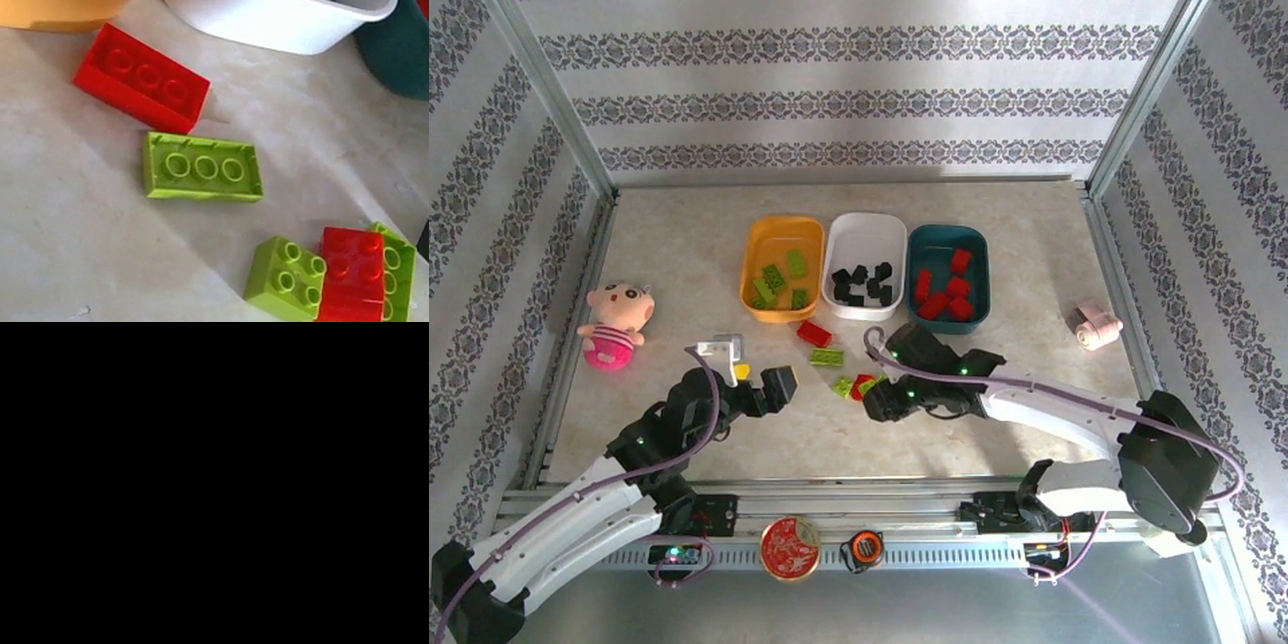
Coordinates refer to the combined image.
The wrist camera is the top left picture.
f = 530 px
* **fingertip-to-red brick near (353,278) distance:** 8 inches
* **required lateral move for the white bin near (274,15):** Right
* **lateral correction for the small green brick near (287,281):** Right
